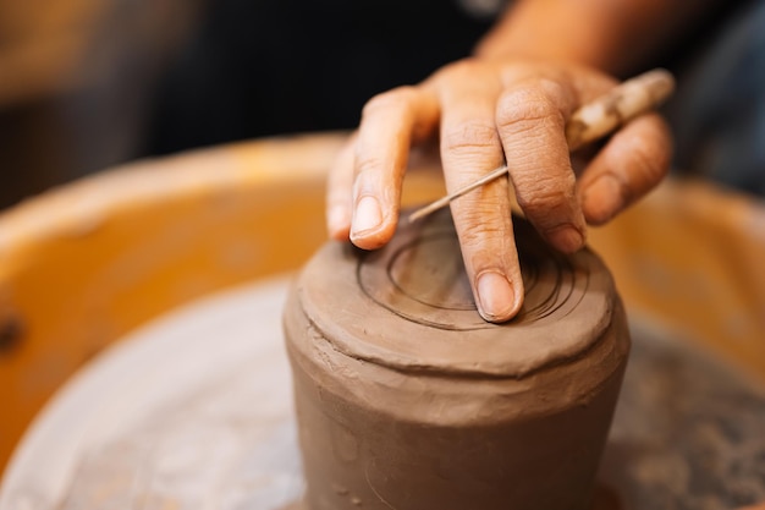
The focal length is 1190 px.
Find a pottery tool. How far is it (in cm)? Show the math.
Location: (588, 122)
Endpoints: (409, 220), (671, 76)
Size in pixels = sqrt((671 - 409)^2 + (220 - 76)^2) = 299 px
Actual size: about 9.5 cm
Distance = focal length * actual size / size in pixels = 1190 * 9.5 / 299 = 37.8 cm
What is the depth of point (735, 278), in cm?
49.5
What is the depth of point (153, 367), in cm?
47.3
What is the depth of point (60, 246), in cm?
48.4
